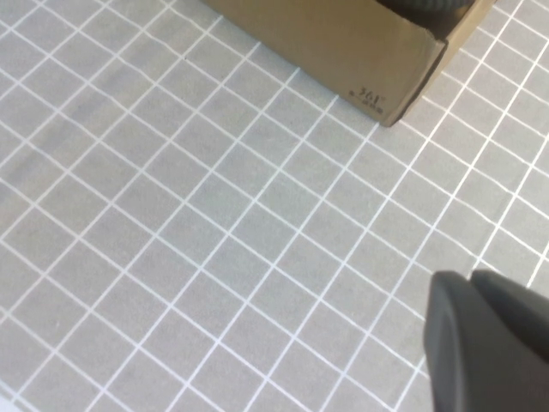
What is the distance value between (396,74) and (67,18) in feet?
1.049

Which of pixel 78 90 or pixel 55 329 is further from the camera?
pixel 78 90

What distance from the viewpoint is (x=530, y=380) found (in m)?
0.047

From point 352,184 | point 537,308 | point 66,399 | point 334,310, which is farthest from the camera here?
point 352,184

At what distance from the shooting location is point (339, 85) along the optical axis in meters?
0.491

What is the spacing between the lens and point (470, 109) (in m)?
0.520

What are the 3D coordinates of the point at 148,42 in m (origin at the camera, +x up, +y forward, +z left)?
(0.166, 0.507, 0.115)

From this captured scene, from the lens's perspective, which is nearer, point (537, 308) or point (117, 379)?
point (537, 308)

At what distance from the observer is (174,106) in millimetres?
485

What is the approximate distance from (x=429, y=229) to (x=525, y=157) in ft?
0.431

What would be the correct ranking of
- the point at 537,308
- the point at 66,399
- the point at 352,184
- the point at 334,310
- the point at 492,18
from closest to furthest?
the point at 537,308 → the point at 66,399 → the point at 334,310 → the point at 352,184 → the point at 492,18

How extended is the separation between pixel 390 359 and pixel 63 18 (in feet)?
1.434

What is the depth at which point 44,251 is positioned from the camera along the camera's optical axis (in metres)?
0.423

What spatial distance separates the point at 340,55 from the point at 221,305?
0.240m

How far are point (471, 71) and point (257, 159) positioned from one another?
0.812 ft

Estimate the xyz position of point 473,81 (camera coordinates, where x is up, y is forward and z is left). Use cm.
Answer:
(13.4, 53.3, -21.2)

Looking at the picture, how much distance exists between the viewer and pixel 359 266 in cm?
44.8

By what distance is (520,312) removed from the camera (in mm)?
88

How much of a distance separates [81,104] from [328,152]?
0.759ft

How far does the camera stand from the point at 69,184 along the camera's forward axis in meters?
0.446

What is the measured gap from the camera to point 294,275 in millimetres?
438

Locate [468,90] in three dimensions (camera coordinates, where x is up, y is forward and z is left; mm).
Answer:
(123, 528, -205)

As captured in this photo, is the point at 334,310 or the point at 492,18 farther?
the point at 492,18
